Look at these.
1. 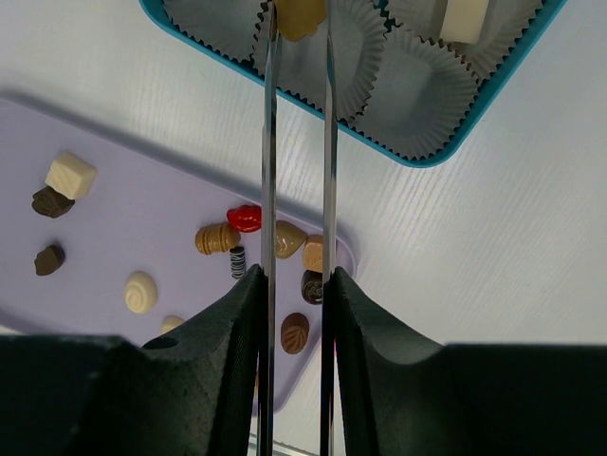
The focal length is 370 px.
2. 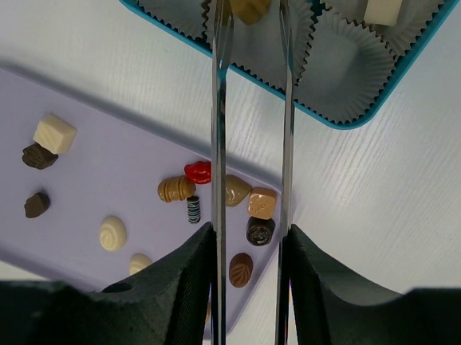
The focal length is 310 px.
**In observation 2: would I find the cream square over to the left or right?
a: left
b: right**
a

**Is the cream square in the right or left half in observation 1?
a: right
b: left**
b

